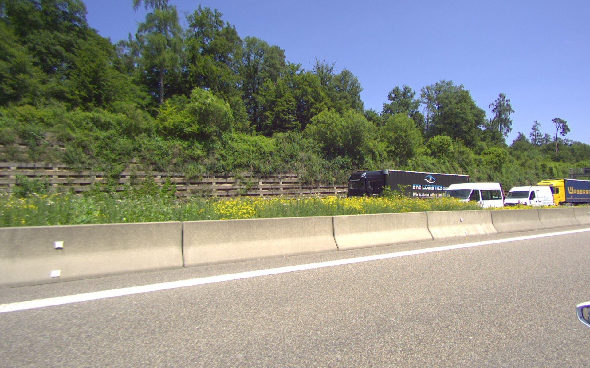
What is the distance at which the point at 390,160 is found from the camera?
42130mm

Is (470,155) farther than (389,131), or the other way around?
(470,155)

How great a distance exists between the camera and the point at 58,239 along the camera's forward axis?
15.3ft

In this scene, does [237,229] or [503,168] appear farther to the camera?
[503,168]

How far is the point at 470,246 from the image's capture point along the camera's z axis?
801 centimetres

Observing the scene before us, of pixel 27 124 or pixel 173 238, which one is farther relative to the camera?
pixel 27 124

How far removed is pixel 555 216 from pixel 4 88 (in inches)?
2047

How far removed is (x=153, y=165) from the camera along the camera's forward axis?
26634mm

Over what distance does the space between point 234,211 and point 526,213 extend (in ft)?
39.2

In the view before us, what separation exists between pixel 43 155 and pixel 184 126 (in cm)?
1062

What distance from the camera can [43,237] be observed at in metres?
4.62

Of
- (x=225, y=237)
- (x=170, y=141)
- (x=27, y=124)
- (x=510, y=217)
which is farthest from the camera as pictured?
(x=170, y=141)

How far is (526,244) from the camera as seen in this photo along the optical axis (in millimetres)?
8334

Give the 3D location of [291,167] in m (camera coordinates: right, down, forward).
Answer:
(-0.62, -2.03, 33.86)

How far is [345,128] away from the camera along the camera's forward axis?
1465 inches

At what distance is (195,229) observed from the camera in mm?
5800

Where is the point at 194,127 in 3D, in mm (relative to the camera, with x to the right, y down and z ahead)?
(-9676, -5330, 28592)

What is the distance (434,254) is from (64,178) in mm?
26551

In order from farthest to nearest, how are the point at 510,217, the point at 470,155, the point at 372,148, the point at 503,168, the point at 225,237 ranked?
the point at 503,168
the point at 470,155
the point at 372,148
the point at 510,217
the point at 225,237

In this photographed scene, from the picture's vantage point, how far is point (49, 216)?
518 cm

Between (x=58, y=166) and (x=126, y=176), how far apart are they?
15.3 ft

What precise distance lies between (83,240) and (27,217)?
48.3 inches

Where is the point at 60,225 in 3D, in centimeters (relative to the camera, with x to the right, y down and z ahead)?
(-374, 60, 478)
